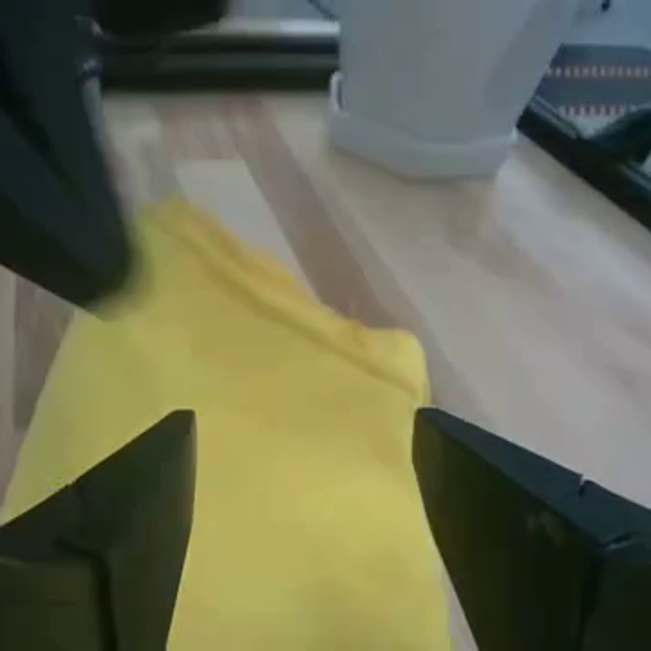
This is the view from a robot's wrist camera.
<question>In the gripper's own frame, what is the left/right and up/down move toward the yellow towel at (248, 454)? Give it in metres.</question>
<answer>0.012 m to the left; 0.054 m down</answer>
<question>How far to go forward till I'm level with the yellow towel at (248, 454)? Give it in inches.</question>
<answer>2.9 in</answer>
